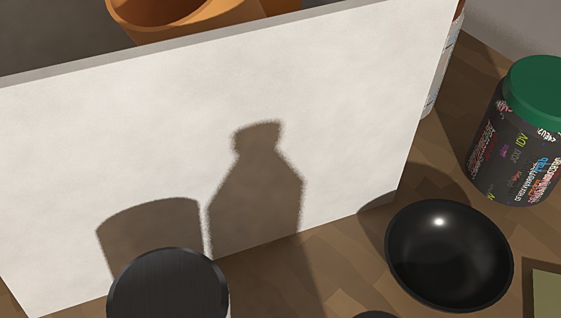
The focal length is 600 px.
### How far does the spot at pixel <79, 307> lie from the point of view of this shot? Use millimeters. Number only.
445

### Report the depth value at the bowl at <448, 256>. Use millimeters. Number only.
480

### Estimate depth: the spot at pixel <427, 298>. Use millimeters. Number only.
453

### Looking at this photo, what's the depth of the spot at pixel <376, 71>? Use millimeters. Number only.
374

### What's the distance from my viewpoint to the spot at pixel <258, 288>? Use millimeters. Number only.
460

